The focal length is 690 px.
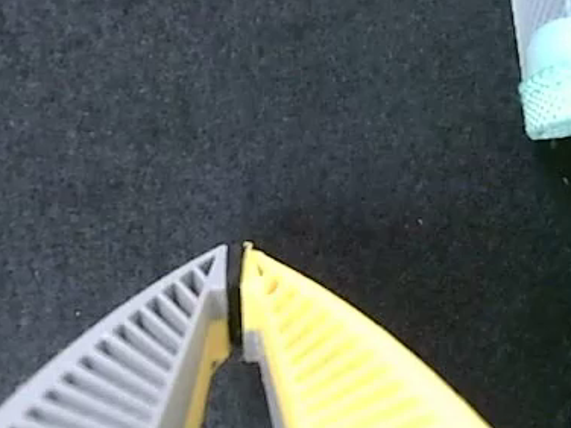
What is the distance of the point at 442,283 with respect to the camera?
0.14m

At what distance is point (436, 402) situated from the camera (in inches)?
3.49

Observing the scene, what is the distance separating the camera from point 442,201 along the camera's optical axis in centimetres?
13.7

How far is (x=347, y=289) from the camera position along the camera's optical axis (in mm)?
137

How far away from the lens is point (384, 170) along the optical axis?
0.450 ft

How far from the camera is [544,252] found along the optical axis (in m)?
0.14

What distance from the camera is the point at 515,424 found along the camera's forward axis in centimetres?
13.7

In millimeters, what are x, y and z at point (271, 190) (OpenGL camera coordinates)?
(-3, 5, -138)

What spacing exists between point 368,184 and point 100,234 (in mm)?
54

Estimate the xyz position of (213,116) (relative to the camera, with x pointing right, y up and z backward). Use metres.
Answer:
(-0.015, 0.020, -0.138)

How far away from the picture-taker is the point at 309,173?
0.14 m

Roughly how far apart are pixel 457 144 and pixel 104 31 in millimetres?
75

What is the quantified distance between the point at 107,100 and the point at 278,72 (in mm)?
35

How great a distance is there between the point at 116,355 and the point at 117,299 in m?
0.04

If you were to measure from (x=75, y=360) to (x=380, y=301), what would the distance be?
63 mm

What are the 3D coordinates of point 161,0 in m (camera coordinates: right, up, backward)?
(-0.025, 0.044, -0.138)

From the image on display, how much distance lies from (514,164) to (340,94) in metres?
0.04

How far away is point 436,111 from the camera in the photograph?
137mm
